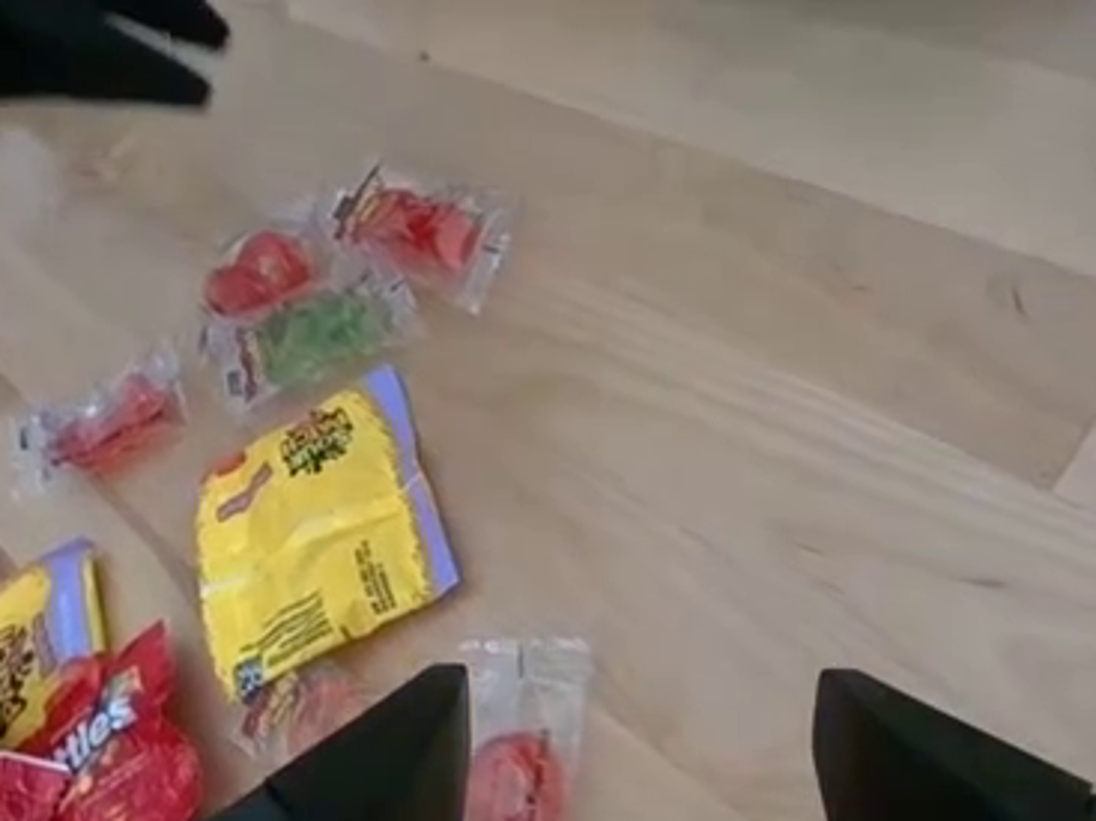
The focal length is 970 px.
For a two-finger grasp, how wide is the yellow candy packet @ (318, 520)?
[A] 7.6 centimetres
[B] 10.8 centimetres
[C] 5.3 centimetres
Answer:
[A] 7.6 centimetres
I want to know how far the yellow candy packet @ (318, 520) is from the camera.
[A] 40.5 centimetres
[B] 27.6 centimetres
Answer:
[B] 27.6 centimetres
